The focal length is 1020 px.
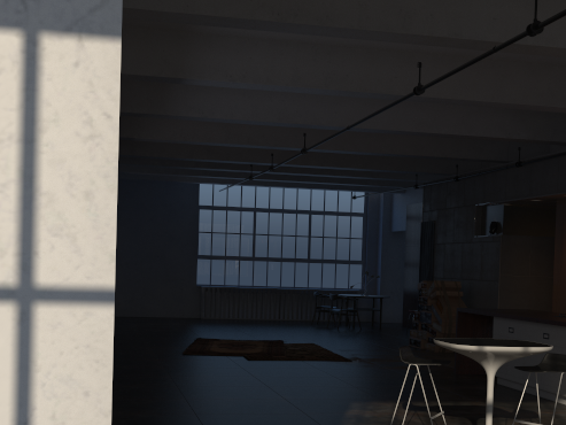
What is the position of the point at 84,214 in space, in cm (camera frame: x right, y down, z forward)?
(-47, 1, 243)

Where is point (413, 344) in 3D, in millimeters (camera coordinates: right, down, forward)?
(2507, 2513, 19237)

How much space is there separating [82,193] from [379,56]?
9.50 metres

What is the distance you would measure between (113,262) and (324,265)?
1006 inches

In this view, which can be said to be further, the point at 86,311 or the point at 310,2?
the point at 310,2

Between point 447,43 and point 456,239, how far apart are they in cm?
1106

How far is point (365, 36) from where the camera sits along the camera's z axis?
8830 millimetres

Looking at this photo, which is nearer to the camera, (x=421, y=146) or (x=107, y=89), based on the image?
(x=107, y=89)

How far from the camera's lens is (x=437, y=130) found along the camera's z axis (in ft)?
48.5

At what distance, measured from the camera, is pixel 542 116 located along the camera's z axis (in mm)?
15084

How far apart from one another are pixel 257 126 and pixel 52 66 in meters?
14.8

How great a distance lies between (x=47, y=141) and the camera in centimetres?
242

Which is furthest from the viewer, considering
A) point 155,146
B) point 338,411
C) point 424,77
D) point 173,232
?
point 173,232

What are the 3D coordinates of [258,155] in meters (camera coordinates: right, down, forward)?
(-0.46, -1.09, 20.09)

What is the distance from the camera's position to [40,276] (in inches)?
94.8

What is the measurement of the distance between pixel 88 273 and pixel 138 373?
11.2 metres

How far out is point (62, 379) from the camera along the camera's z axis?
2.40 metres

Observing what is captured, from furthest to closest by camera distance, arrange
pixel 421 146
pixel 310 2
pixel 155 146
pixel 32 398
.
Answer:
pixel 155 146
pixel 421 146
pixel 310 2
pixel 32 398

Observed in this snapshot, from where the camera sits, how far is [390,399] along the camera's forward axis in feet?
37.5

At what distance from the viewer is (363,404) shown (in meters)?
10.9

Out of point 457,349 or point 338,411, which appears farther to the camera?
point 338,411

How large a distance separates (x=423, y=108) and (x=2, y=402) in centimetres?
1280

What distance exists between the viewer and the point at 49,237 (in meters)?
2.42
